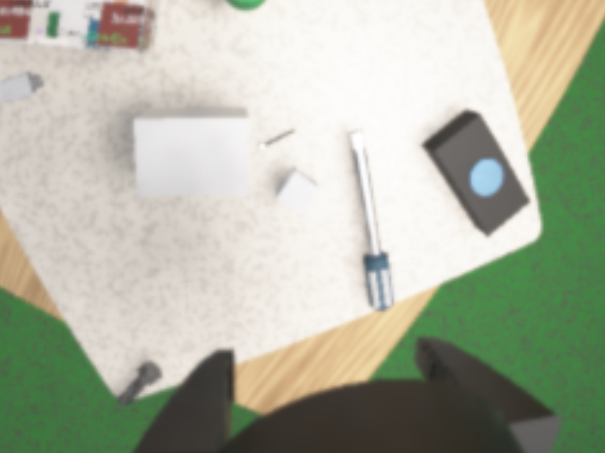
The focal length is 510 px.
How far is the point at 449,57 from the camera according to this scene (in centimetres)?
30.7

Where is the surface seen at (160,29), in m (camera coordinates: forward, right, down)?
(0.280, -0.083, -0.119)

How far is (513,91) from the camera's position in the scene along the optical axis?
0.32 m

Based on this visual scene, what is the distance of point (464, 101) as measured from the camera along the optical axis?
318 millimetres

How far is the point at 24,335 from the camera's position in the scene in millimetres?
1134

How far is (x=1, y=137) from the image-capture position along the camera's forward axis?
286 millimetres

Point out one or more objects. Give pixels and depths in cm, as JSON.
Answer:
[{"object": "coin", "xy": [485, 176], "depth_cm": 30.9}, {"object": "block", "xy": [194, 153], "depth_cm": 25.1}, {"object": "cube", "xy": [297, 189], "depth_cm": 30.4}, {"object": "box", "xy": [73, 9], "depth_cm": 22.5}, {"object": "screwdriver", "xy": [372, 258], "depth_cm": 32.9}, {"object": "bolt", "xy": [137, 387], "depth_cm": 34.5}]

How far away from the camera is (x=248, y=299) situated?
13.59 inches

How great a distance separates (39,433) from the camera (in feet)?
4.07

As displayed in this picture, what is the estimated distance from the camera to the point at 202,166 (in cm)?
25.3
